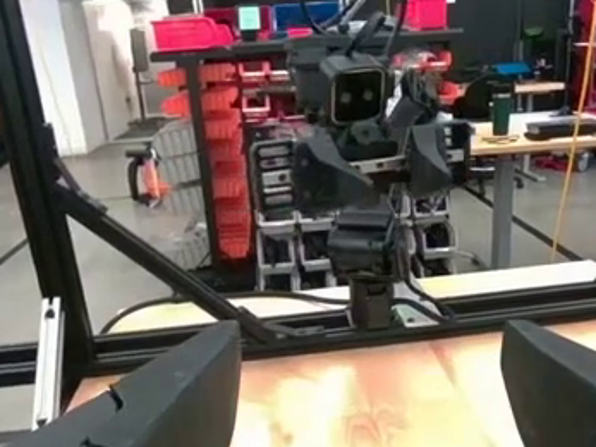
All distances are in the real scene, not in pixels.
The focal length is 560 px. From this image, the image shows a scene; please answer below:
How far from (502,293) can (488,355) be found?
136 millimetres

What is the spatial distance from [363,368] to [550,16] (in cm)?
468.6

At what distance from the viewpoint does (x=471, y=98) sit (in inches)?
135.23

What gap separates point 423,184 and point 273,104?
2.050 meters

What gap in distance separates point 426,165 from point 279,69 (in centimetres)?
201.1

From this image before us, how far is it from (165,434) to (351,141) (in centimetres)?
40.0

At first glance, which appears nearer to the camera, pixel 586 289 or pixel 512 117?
pixel 586 289

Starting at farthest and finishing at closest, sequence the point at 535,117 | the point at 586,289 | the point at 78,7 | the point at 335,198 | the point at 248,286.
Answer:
the point at 78,7
the point at 248,286
the point at 535,117
the point at 586,289
the point at 335,198

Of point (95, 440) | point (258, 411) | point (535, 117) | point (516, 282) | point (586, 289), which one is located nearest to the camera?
point (95, 440)

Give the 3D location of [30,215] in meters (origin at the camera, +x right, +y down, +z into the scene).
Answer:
(-0.281, -0.008, 0.591)

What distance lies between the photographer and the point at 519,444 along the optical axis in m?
0.485

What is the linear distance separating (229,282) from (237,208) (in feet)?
1.192

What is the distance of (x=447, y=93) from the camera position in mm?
2248

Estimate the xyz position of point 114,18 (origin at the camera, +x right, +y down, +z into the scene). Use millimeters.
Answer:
(-1647, -1839, 5105)

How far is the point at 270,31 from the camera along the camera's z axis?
7.834 feet

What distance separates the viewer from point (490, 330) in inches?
26.56

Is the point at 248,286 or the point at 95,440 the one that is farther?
the point at 248,286

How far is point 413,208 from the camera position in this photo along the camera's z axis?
2329 mm

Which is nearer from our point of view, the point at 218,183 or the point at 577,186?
the point at 218,183

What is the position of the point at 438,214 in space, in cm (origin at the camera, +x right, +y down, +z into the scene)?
(59.8, -3.9, 234.6)

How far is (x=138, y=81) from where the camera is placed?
5.232 metres

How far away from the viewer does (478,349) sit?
2.091 feet

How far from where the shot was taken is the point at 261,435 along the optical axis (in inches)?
20.85
